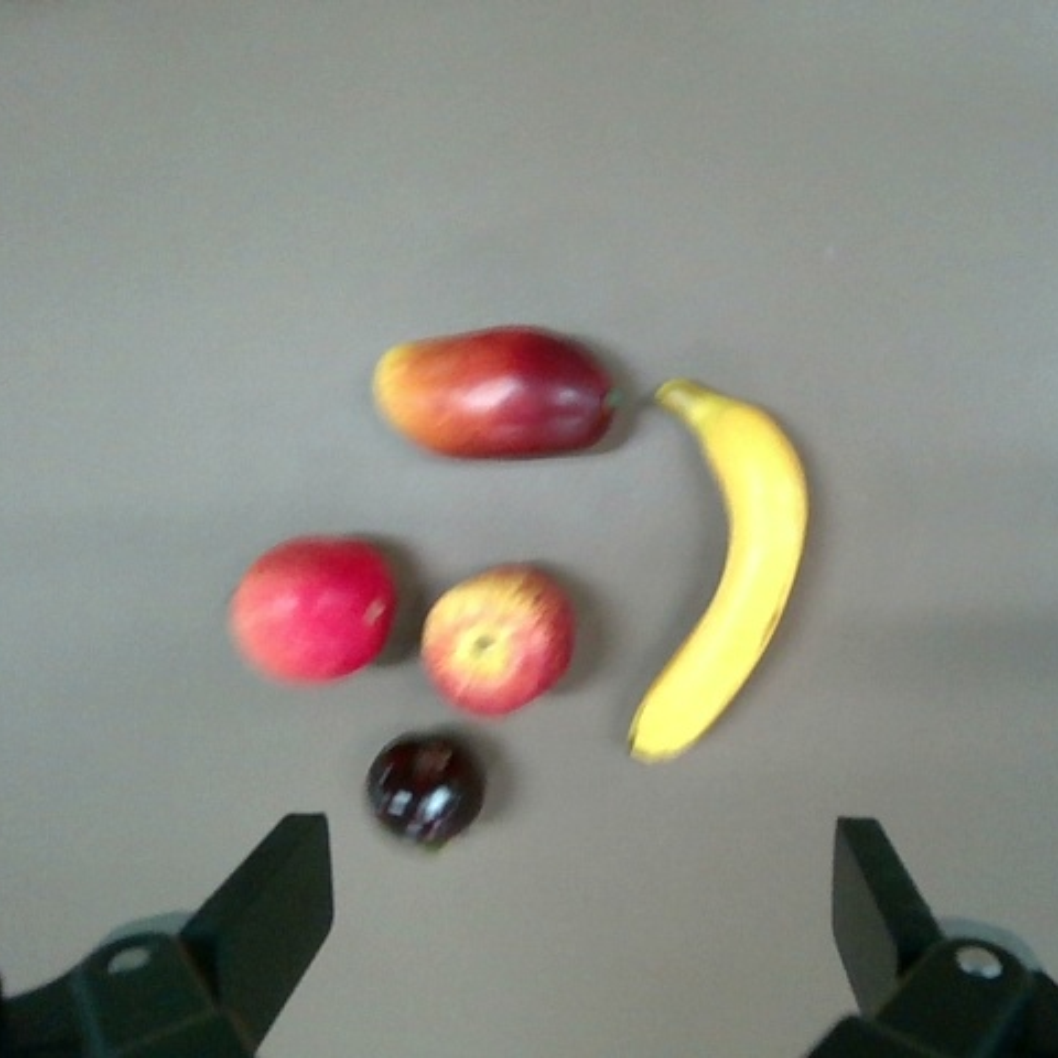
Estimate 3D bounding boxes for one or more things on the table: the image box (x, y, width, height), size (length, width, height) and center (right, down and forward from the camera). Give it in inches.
1. yellow banana: [628, 379, 181, 384]; [7.3, 3.0, 1.6]; [3.7, 0.9, 16.4] in
2. red apple: [421, 564, 154, 152]; [2.7, 2.5, 2.6]; [-0.3, 2.0, 17.2] in
3. red apple: [229, 536, 168, 147]; [2.8, 2.8, 2.8]; [-4.0, 1.5, 18.2] in
4. dark purple plum: [366, 732, 119, 117]; [2.3, 2.0, 2.1]; [-1.9, 5.2, 18.3] in

